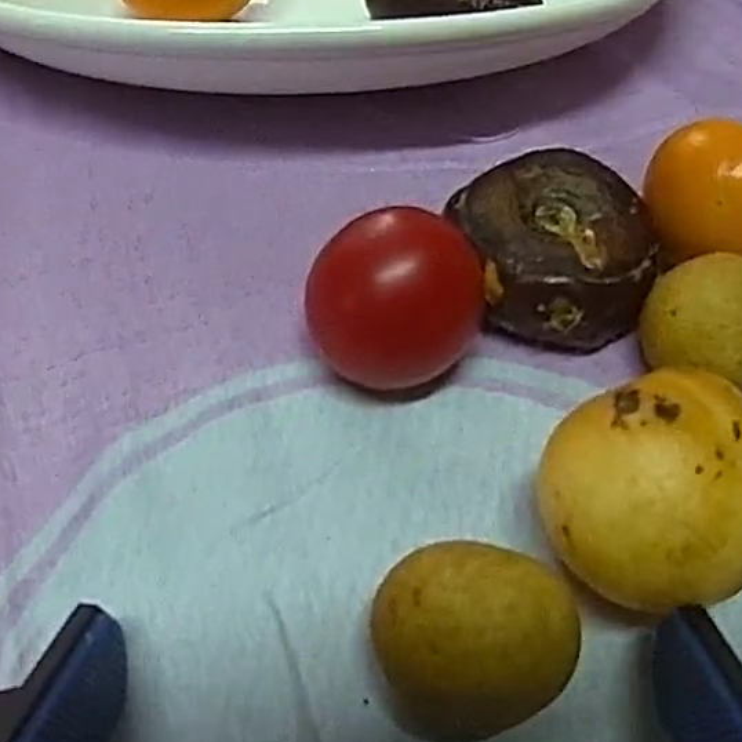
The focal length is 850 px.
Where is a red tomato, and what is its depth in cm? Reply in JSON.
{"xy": [397, 288], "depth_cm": 13.3}
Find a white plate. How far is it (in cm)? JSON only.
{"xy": [305, 33], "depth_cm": 15.5}
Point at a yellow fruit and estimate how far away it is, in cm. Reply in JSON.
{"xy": [658, 482], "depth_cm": 10.8}
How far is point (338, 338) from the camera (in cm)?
13.5
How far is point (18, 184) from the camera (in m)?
0.174
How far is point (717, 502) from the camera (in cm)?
10.7
